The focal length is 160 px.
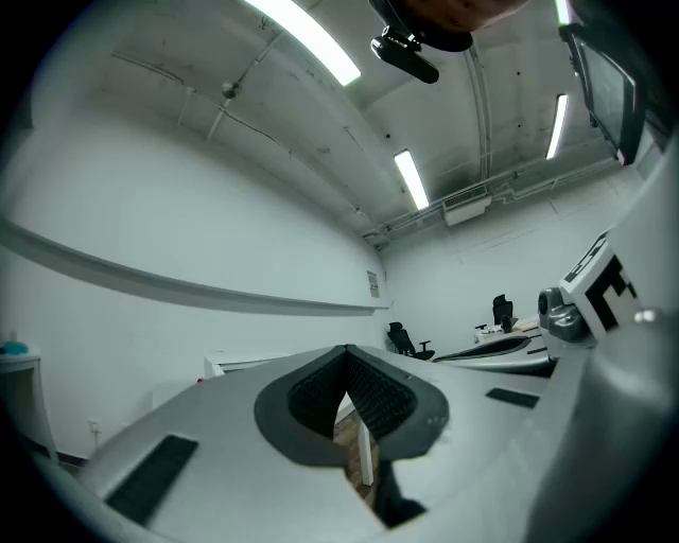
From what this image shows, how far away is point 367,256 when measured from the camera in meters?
3.262

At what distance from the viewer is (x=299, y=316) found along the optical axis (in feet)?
5.547

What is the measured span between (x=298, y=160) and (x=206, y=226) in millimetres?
1169

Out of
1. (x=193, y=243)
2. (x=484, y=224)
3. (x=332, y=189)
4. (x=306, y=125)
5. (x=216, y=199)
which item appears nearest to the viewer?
(x=193, y=243)

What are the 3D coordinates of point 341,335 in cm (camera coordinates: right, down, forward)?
(-0.2, 91.0, 210.4)

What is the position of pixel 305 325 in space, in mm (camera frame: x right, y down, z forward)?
(-404, 620, 1709)

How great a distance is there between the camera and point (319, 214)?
2.339 metres

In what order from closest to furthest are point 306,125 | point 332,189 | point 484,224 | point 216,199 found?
point 216,199, point 306,125, point 332,189, point 484,224

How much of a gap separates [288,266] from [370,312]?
6.242 feet

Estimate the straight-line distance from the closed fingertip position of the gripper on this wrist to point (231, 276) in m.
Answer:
1.322

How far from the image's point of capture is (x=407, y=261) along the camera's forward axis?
336.0 cm

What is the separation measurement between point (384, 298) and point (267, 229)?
263.5cm

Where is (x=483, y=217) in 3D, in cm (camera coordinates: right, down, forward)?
(282.2, -103.3, 247.8)

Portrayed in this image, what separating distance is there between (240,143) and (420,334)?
410.9 centimetres

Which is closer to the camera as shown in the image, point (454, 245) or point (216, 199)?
point (216, 199)

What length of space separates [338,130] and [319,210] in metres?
1.146

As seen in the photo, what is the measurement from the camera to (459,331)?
2.438 metres

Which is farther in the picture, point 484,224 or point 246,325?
point 484,224

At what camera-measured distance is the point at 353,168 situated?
6.633 feet

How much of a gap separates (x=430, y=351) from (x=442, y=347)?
471mm

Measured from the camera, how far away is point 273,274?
143.2 cm

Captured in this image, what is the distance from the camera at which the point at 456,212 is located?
93.65 inches

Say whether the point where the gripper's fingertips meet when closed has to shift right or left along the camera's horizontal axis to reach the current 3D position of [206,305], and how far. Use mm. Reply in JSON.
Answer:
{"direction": "left", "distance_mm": 1040}

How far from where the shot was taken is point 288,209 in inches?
71.90

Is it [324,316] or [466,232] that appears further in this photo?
[466,232]

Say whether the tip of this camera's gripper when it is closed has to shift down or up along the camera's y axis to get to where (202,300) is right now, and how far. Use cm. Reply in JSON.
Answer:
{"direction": "down", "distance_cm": 18.3}

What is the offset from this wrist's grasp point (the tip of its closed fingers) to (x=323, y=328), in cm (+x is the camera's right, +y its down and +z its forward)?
(-23.3, 67.3, 179.5)
